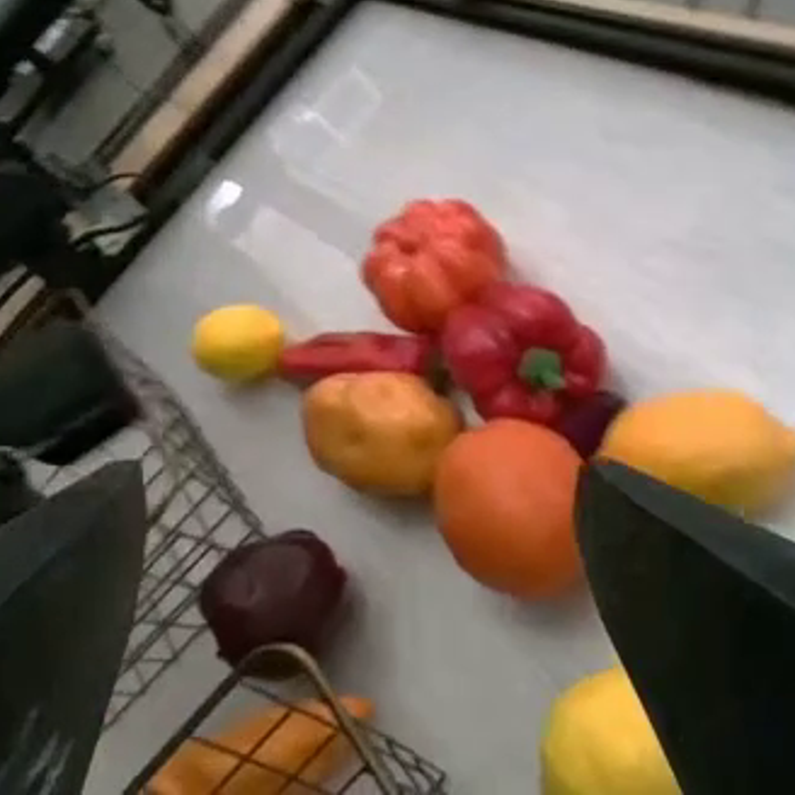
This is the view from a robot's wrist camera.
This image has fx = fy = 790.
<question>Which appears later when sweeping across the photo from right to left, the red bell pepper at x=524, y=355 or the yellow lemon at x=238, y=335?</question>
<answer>the yellow lemon</answer>
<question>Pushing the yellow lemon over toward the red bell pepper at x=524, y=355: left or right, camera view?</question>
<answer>right</answer>
